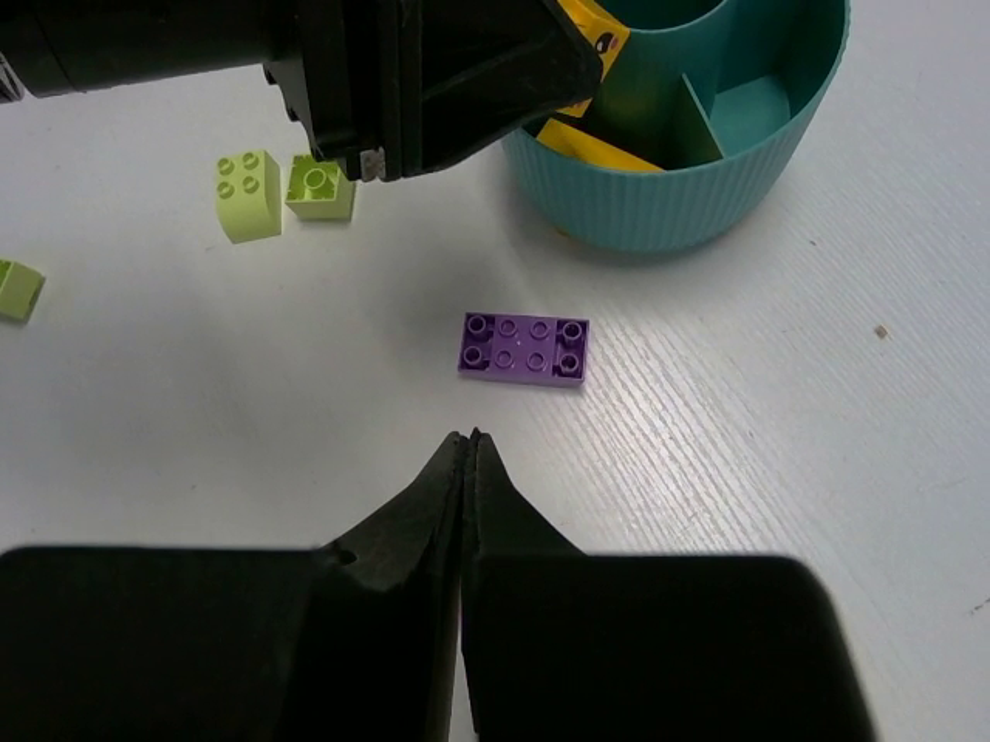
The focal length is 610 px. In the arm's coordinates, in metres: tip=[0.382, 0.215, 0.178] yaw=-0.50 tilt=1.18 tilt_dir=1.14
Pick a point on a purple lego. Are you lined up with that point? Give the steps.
Purple lego: at (517, 348)
Spot straight below the gripper: (531, 502)
Offset right in the picture ≈ -0.004 m
Offset up in the picture ≈ 0.073 m
Picture right, in the arm's axes = (cos(yaw), sin(yaw)) = (cos(-0.50), sin(-0.50)) = (0.878, -0.479)
Picture up, in the arm's axes = (-sin(yaw), cos(yaw)) = (0.479, 0.878)
Move = offset right × picture right + offset up × picture up = -0.004 × (0.878, -0.479) + 0.073 × (0.479, 0.878) = (0.031, 0.066) m
New position = tip + move = (0.382, 0.215) + (0.031, 0.066) = (0.413, 0.281) m
Length of the move = √(0.031² + 0.066²) = 0.073 m
Lined up (within 0.02 m)? 0.073 ≥ 0.02, so no
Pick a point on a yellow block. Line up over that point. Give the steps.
Yellow block: at (599, 27)
Spot straight below the gripper: (531, 502)
Offset right in the picture ≈ 0.037 m
Offset up in the picture ≈ 0.151 m
Picture right, in the arm's axes = (cos(yaw), sin(yaw)) = (cos(-0.50), sin(-0.50)) = (0.878, -0.479)
Picture up, in the arm's axes = (-sin(yaw), cos(yaw)) = (0.479, 0.878)
Move = offset right × picture right + offset up × picture up = 0.037 × (0.878, -0.479) + 0.151 × (0.479, 0.878) = (0.105, 0.115) m
New position = tip + move = (0.382, 0.215) + (0.105, 0.115) = (0.487, 0.330) m
Length of the move = √(0.105² + 0.115²) = 0.156 m
Lined up to begin with (within 0.02 m)? 0.156 ≥ 0.02, so no
